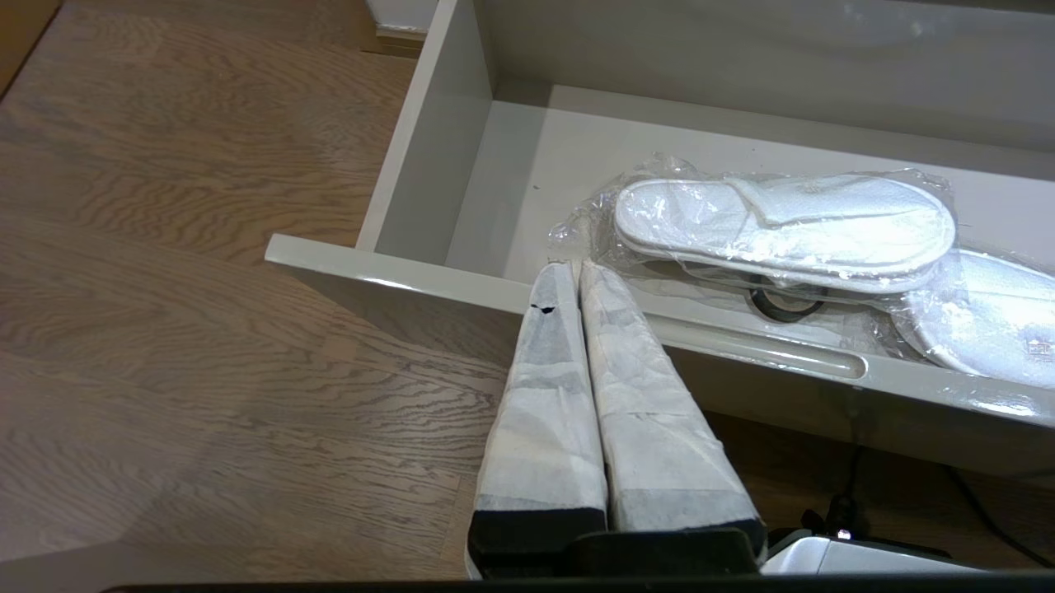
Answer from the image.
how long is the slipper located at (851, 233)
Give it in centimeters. 27.7 centimeters.
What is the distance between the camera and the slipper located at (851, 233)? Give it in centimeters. 44.2 centimeters.
